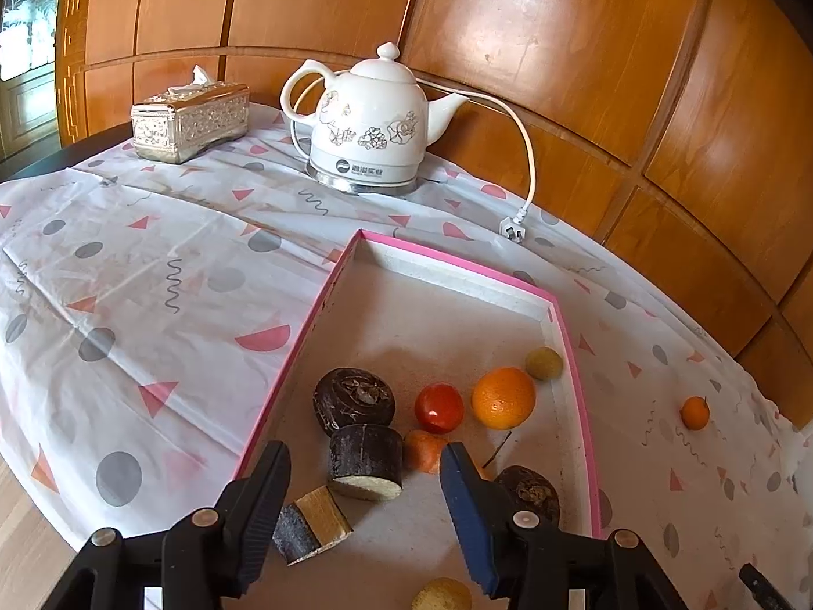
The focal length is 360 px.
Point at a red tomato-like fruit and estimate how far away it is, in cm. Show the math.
Location: (439, 405)
Edge pixels: (415, 412), (463, 404)
Span in pixels = √((463 - 415)² + (412 - 404)²) = 49 px
True span ≈ 2.8 cm
Distance from the camera = focal length · true span / span in pixels = 360 · 2.8 / 49 = 20.6 cm
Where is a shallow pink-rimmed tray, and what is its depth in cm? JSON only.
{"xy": [416, 315], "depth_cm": 27.0}
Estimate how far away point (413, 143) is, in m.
0.37
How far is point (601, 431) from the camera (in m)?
0.24
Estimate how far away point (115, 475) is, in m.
0.15
